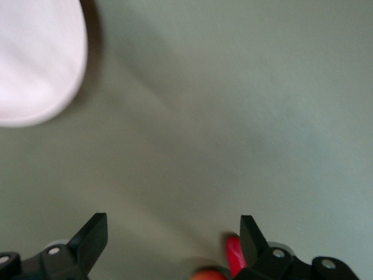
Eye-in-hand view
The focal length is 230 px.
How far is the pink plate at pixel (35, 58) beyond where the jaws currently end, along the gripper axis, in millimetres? 74 mm
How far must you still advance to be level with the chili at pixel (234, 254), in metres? 0.162 m
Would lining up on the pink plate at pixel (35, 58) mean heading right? no
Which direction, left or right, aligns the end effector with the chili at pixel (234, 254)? right
